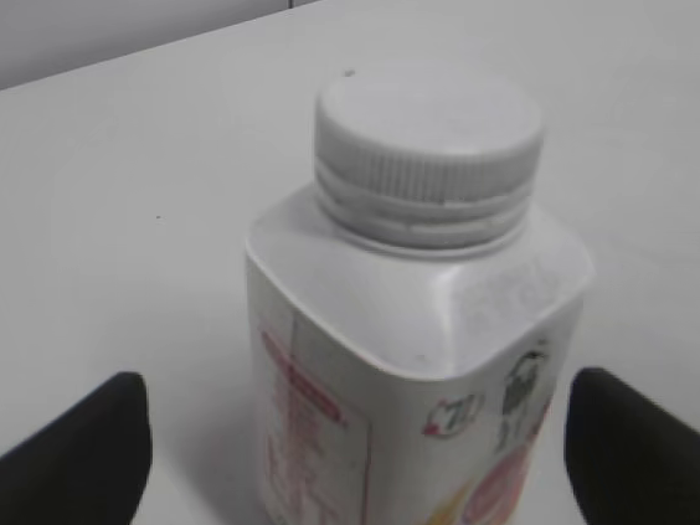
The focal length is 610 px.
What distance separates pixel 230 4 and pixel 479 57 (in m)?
0.20

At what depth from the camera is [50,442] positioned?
0.302ft

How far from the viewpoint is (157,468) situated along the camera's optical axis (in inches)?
6.76

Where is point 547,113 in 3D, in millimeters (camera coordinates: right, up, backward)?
(113, 86, -349)

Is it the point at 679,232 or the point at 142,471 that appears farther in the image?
the point at 679,232

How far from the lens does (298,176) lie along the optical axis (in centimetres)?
28.8

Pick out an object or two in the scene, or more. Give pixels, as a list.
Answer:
- cap [428, 144]

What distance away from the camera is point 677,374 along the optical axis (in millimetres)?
204

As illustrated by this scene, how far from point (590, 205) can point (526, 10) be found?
0.941ft

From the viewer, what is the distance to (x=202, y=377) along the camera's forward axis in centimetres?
19.5

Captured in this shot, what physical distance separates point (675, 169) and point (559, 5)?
265 mm

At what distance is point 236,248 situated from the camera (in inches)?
9.68

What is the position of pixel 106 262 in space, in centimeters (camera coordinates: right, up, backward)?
(-9.4, 0.0, -23.6)

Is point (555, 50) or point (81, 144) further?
point (555, 50)

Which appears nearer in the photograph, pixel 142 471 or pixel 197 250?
pixel 142 471

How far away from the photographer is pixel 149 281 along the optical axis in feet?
0.75

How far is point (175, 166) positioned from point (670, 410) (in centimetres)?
22.7

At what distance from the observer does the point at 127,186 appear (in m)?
0.28
